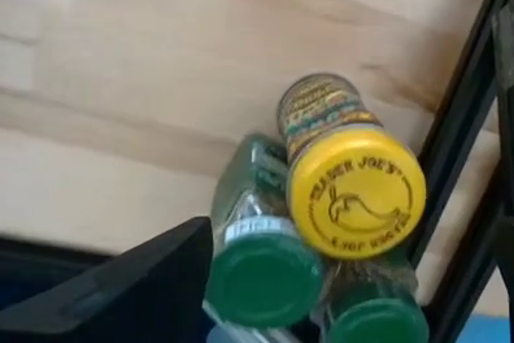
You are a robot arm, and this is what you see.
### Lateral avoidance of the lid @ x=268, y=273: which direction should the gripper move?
right

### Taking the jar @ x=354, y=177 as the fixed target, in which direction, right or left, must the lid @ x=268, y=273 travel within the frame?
right

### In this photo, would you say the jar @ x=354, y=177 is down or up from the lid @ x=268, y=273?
up

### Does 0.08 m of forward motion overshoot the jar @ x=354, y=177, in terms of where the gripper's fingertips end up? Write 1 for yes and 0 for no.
1

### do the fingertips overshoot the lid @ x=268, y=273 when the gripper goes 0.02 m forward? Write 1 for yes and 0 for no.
0

